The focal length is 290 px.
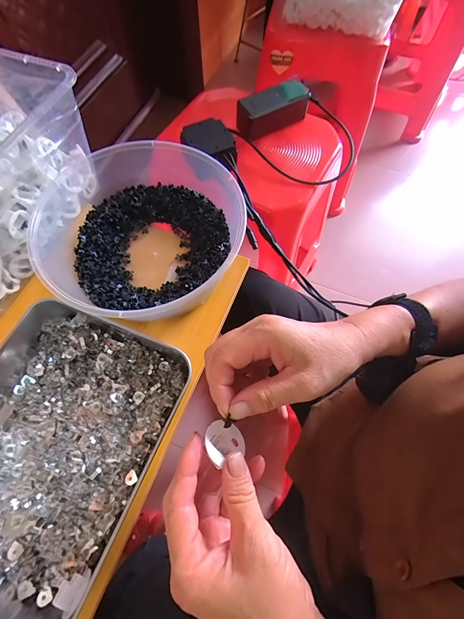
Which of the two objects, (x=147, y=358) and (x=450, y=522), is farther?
(x=147, y=358)

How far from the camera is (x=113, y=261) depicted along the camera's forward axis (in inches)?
15.21

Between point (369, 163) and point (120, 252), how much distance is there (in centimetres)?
120.9

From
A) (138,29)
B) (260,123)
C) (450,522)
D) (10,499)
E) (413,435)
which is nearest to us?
(450,522)

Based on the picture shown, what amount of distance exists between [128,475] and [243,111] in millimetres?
583

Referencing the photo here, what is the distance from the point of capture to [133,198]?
414 millimetres

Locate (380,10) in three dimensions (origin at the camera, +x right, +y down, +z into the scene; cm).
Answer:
(32.7, -65.8, 64.3)

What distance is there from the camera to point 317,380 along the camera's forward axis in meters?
0.198

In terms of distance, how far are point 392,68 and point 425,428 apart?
1825 millimetres

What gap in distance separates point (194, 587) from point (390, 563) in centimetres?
12.0

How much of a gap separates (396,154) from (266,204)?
1040mm

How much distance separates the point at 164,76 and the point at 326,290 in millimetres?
1203

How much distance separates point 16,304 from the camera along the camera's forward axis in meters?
0.379

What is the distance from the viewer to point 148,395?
322mm

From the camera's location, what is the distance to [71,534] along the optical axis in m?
0.279

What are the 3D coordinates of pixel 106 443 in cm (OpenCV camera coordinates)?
(-13.2, 14.0, 30.7)

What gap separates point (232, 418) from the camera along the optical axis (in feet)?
0.671

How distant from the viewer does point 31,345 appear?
13.37 inches

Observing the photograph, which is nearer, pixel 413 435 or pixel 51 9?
pixel 413 435

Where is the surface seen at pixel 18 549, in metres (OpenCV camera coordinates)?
(-0.194, 0.219, 0.266)

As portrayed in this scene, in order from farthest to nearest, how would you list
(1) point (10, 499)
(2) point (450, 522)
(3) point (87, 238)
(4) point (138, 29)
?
(4) point (138, 29) → (3) point (87, 238) → (1) point (10, 499) → (2) point (450, 522)

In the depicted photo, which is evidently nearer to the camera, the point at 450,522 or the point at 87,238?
the point at 450,522

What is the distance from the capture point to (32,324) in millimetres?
346
